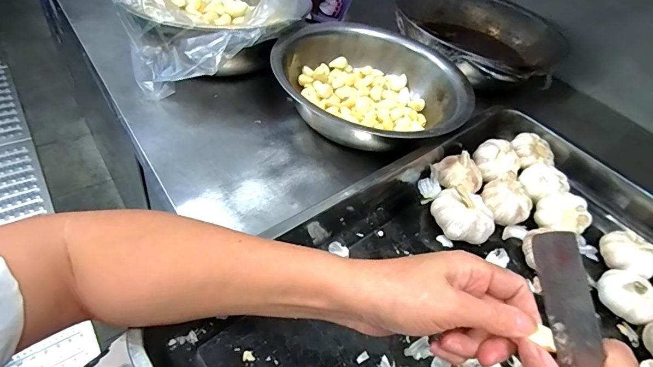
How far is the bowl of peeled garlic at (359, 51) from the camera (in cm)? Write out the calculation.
Opposite edges: (270, 52), (469, 119)
Real span ≈ 30.8 cm
Span in the image = √((469 − 270)² + (119 − 52)²) = 210 px
Focal length ≈ 380 px
Distance = focal length × real span ÷ span in the image = 380 × 30.8 ÷ 210 = 55.7 cm
